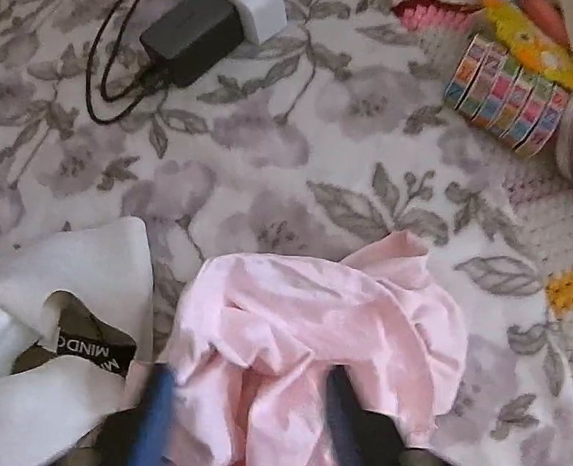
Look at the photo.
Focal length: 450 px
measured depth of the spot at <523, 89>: 10 in
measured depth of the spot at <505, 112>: 10 in
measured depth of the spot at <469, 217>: 10 in
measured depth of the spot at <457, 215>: 10 in
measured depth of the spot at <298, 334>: 8 in
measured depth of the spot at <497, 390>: 9 in
